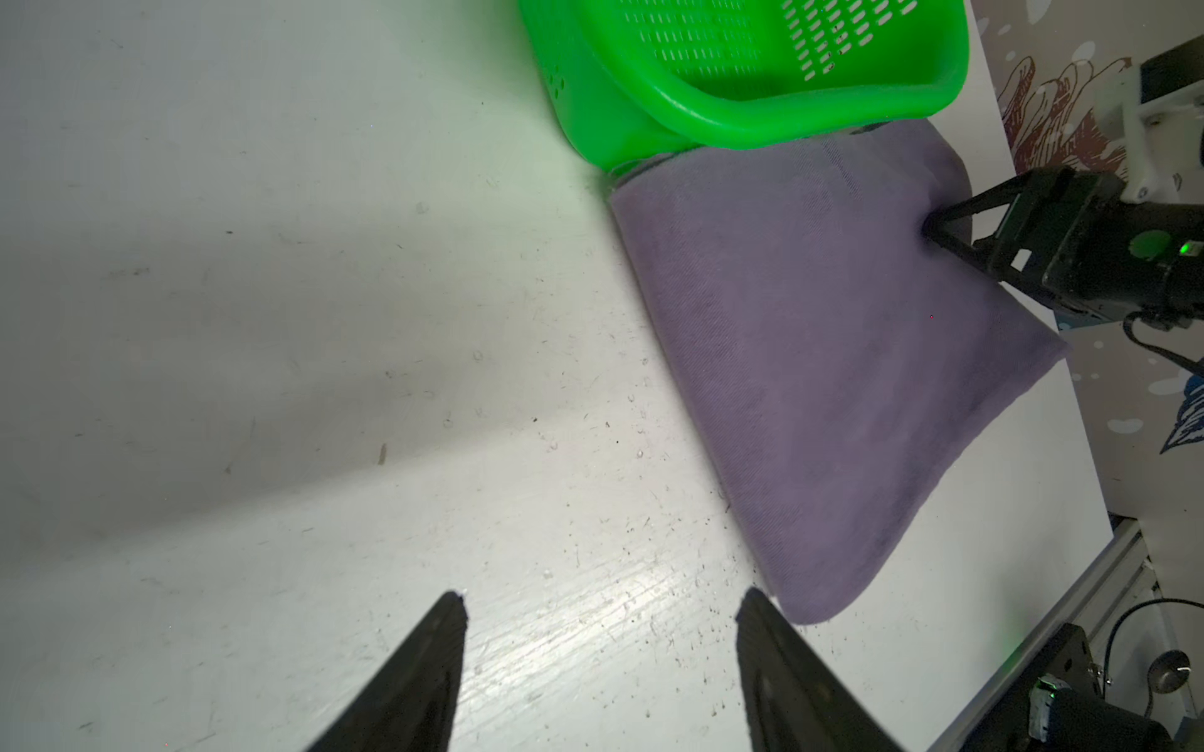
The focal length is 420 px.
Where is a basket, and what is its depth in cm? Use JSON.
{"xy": [814, 124], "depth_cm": 17.6}
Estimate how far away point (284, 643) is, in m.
0.16
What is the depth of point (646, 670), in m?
0.21
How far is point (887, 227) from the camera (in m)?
0.31
